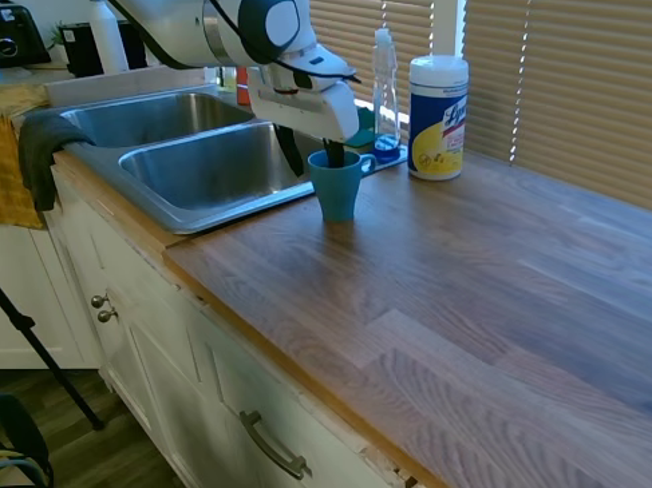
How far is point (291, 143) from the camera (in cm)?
82.8
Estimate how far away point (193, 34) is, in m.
0.589
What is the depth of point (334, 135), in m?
0.729
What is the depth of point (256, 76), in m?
0.766
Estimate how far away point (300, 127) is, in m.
0.767
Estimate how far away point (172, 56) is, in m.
0.624
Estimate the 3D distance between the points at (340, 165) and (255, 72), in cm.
18.4
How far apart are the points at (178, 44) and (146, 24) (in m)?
0.038
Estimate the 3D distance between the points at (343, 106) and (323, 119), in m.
0.041
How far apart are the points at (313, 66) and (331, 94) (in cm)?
4.2
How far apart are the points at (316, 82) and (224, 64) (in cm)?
11.4
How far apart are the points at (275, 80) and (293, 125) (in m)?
0.083
